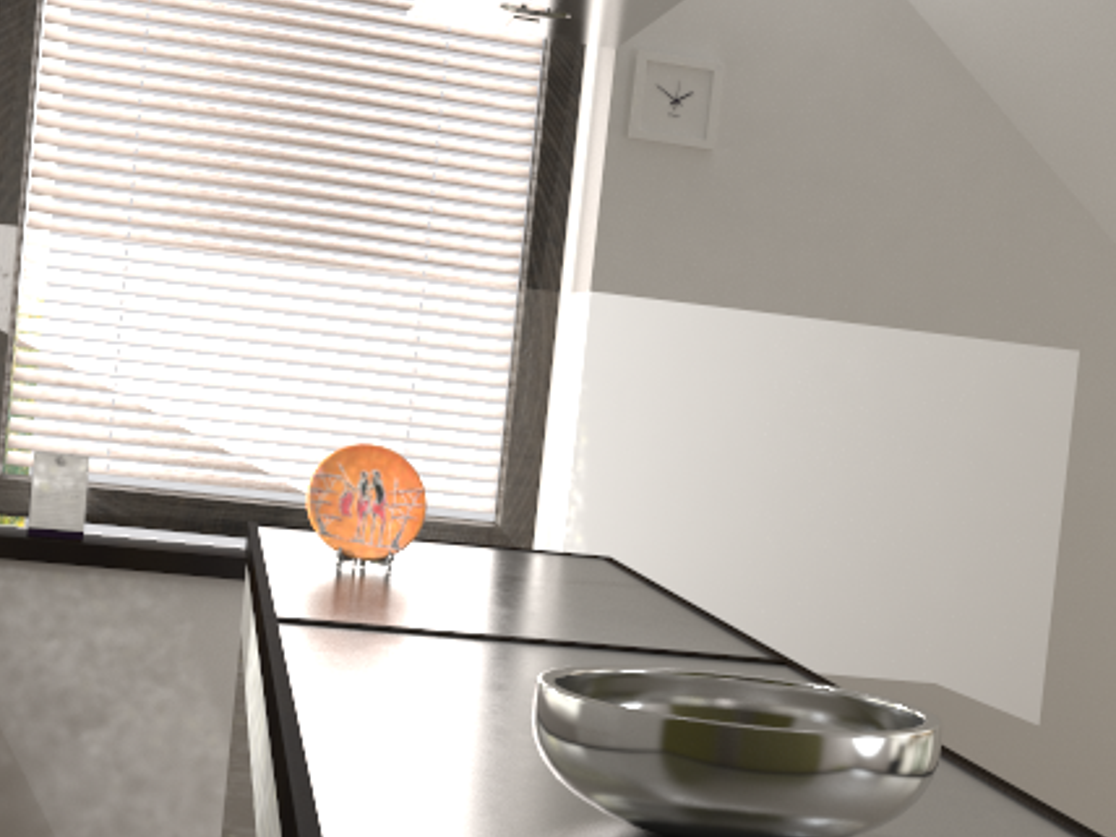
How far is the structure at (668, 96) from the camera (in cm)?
480.5
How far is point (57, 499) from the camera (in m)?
4.662
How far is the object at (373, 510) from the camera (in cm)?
357.2
